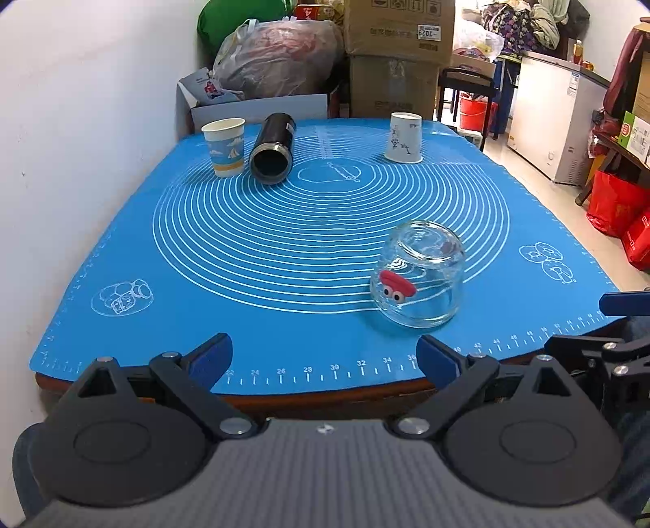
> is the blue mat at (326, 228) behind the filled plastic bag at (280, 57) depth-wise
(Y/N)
N
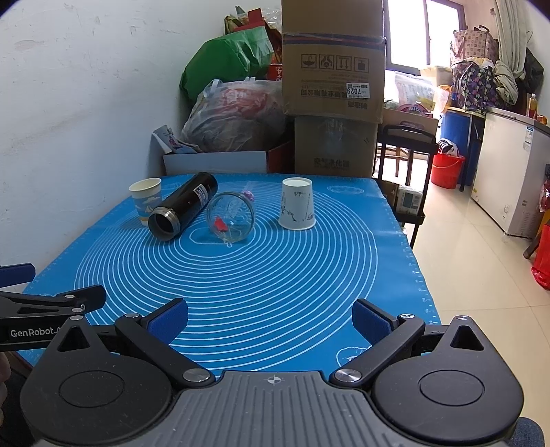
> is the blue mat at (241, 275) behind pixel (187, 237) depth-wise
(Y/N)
N
